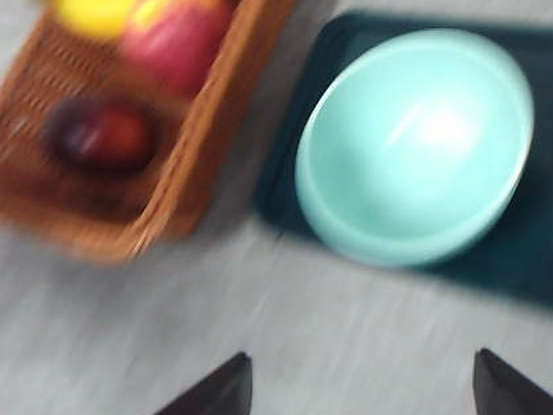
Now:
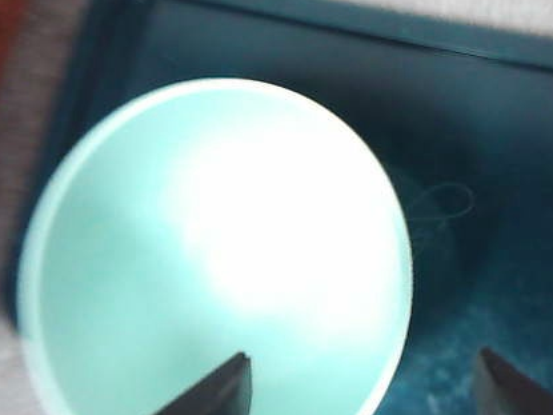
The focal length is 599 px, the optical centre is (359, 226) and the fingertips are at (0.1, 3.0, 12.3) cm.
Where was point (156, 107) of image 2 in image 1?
[375, 60]
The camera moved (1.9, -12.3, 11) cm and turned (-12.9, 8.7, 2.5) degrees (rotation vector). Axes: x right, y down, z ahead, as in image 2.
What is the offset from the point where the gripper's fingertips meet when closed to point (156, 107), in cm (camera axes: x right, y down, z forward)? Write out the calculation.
Match in image 1: (375, 60)
Lens distortion: small
Corrected for the turn = (375, 60) rotated by (12.9, -8.7, -2.5) degrees = (269, -99)
Disparity in y = -99 − 107 = -206 px
Pixels from centre = -99 − 226 = -325 px
Depth = (focal length × move down − pixels from centre × move ahead) / disparity = (599 × (-12.3) − (-325) × 11) / (-206) = (-7367.7 − (-3575)) / (-206) = -3792.7 / (-206) = 18.4 cm
Right of the camera = (x − centre x) × depth / focal length = (156 − 359) × 18.4 / 599 = -6.2 cm
Down from the camera = (y − centre y) × depth / focal length = (107 − 226) × 18.4 / 599 = -3.7 cm
From the fingertips = (right, down, depth) − fingertips = (-6.2, -3.7, 18.4) − (0.1, 3.0, 12.3) = (-6.3, -6.7, 6.1) cm
If I closed now, would that point be between the fingertips? no
